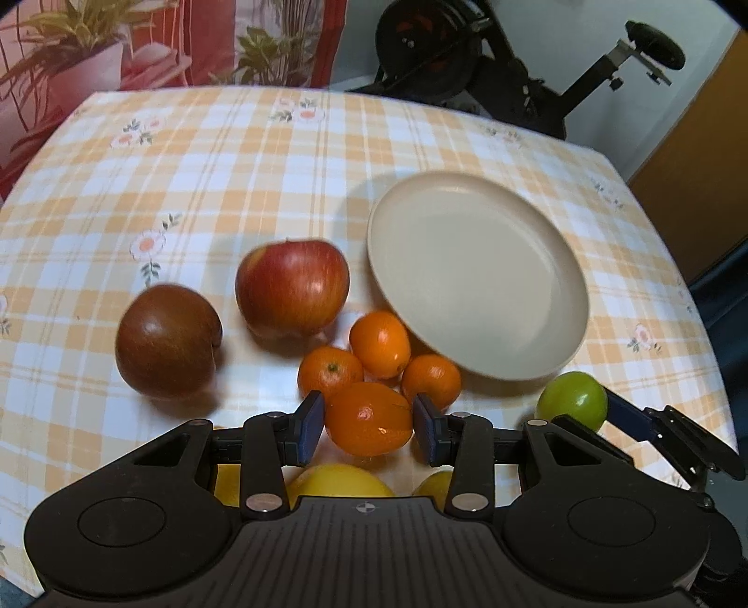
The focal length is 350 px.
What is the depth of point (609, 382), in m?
0.250
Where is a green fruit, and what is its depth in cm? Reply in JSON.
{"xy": [575, 393], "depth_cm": 16.8}
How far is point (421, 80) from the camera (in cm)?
113.7
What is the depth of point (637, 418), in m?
0.163
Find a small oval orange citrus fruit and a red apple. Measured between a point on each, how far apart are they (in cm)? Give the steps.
Small oval orange citrus fruit: at (432, 374), depth ≈ 19.3 cm
Red apple: at (292, 285), depth ≈ 17.8 cm
Offset across the image ≈ 9.0 cm
Depth offset = 19.3 - 17.8 = 1.5 cm
Total distance = sqrt(offset across the image^2 + depth offset^2) = sqrt(9.0^2 + 1.5^2) = 9.1 cm
